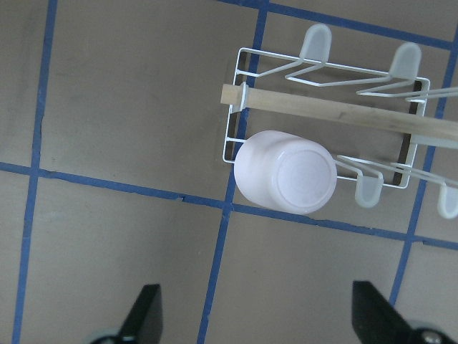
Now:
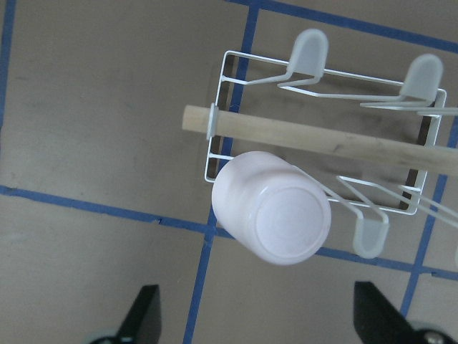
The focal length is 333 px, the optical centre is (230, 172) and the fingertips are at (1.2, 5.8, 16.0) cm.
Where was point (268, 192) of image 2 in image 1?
[286, 154]
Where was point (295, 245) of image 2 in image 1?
[309, 197]
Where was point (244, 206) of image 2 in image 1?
[266, 168]
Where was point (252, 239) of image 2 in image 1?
[275, 193]
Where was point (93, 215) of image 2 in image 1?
[124, 194]
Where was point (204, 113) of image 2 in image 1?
[238, 89]
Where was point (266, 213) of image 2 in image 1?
[285, 172]
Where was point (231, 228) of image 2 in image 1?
[254, 191]
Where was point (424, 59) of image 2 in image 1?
[407, 46]
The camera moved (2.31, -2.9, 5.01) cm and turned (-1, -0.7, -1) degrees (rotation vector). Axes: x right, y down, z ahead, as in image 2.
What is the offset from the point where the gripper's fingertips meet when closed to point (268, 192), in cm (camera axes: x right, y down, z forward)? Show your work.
Same point in image 1: (286, 154)
Lens distortion: small
With the camera's turn undone = (286, 154) rotated by (1, 0.7, 1) degrees = (291, 149)
Shift in y = 149 - 192 = -43 px
Pixels from centre = 149 - 172 = -23 px
Depth = (focal length · move down - pixels from centre · move ahead) / shift = (333 · (-2.9) - (-23) · 5.01) / (-43) = (-965.7 - (-115.23)) / (-43) = -850.47 / (-43) = 19.8 cm
Right of the camera = (x - centre x) · depth / focal length = (268 - 230) · 19.8 / 333 = 2.3 cm
Down from the camera = (y - centre y) · depth / focal length = (192 - 172) · 19.8 / 333 = 1.2 cm
From the fingertips = (right, down, depth) - fingertips = (2.3, 1.2, 19.8) - (1.2, 5.8, 16.0) = (1.1, -4.6, 3.8) cm
Between the fingers? no
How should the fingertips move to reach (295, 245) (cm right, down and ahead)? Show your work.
Same point in image 1: (309, 197)
Lens distortion: small
With the camera's turn undone = (309, 197) rotated by (1, 0.7, 1) degrees = (313, 193)
Shift in y = 193 - 245 = -52 px
Pixels from centre = 193 - 172 = 21 px
Depth = (focal length · move down - pixels from centre · move ahead) / shift = (333 · (-2.9) - 21 · 5.01) / (-52) = (-965.7 - 105.21) / (-52) = -1070.91 / (-52) = 20.6 cm
Right of the camera = (x - centre x) · depth / focal length = (295 - 230) · 20.6 / 333 = 4.0 cm
Down from the camera = (y - centre y) · depth / focal length = (245 - 172) · 20.6 / 333 = 4.5 cm
From the fingertips = (right, down, depth) - fingertips = (4.0, 4.5, 20.6) - (1.2, 5.8, 16.0) = (2.8, -1.3, 4.6) cm
Between the fingers? no
